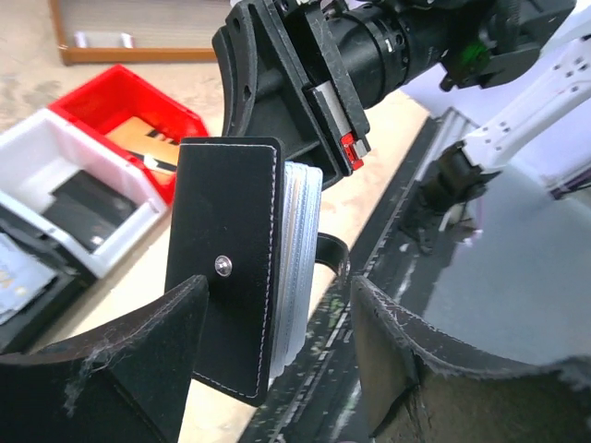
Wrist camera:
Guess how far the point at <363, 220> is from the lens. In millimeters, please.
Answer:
616 mm
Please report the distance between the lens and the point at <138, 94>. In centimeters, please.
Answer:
51.6 cm
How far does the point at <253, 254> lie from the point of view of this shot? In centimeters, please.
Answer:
13.9 cm
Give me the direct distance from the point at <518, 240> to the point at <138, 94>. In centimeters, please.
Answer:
72.8 cm
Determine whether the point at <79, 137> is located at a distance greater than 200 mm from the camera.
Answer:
yep
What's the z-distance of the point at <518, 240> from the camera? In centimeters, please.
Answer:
70.6 cm
